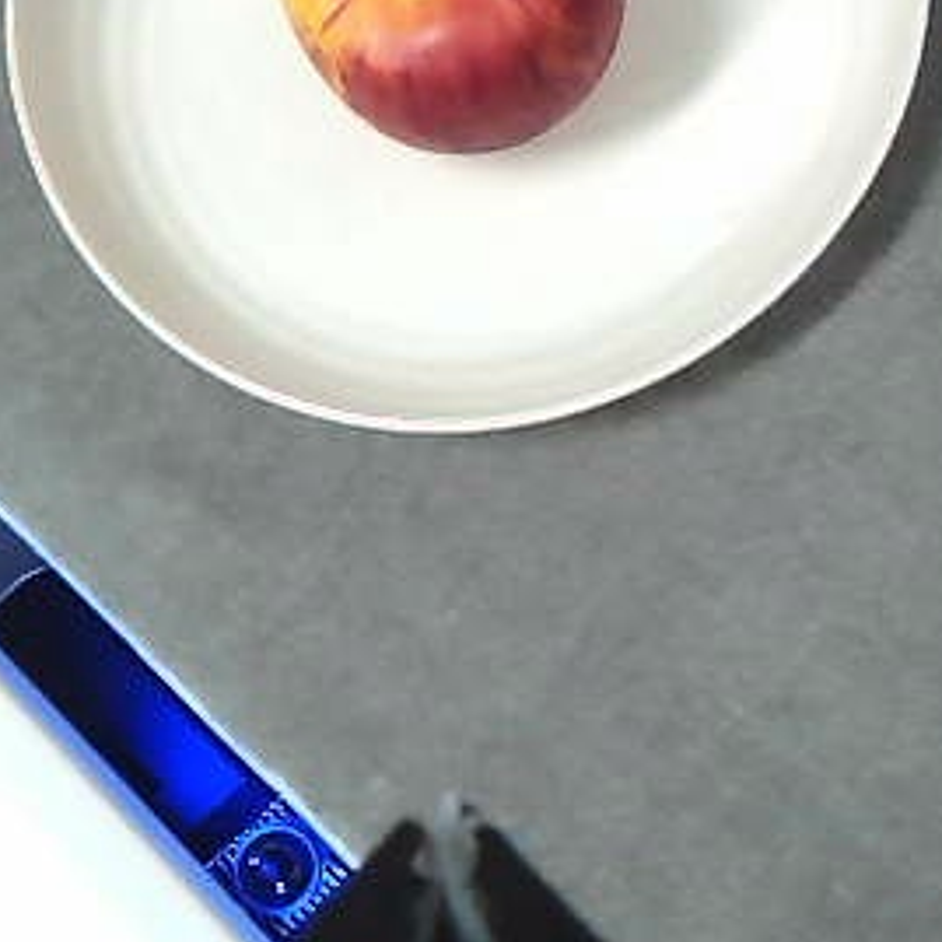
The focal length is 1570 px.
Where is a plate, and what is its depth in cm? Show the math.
Location: (369, 281)
Endpoints: (12, 71), (915, 71)
Size in pixels = 915 - 12 = 903 px
Real size ≈ 19.9 cm
Depth = focal length · real size / size in pixels = 1570 · 19.9 / 903 = 34.6 cm
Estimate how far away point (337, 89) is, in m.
0.32
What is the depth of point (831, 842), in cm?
33.2
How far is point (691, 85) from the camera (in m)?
0.35
